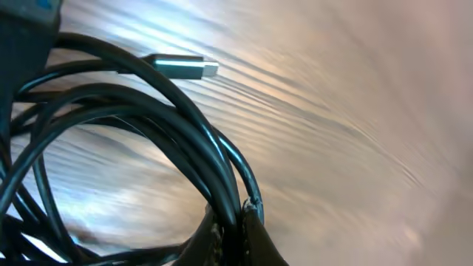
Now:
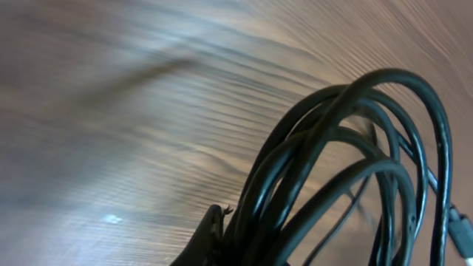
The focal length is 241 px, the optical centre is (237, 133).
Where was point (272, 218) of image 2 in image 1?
on the gripper
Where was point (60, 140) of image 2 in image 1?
out of view
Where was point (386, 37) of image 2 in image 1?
[315, 20]
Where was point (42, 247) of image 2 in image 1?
out of view
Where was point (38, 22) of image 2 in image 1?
out of view
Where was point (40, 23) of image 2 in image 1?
out of view
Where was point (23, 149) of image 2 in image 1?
out of view
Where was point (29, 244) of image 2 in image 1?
out of view
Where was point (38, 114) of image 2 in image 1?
out of view
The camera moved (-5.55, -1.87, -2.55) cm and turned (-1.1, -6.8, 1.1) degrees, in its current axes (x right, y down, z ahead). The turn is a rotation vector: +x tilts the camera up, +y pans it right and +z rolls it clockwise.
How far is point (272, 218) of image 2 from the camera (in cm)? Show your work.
In image 1: it moves with the camera, so can't triangulate
Depth by eye ~ 6.9 cm
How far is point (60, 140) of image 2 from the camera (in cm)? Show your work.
In image 1: out of view, so can't triangulate
Depth by eye ~ 16.5 cm
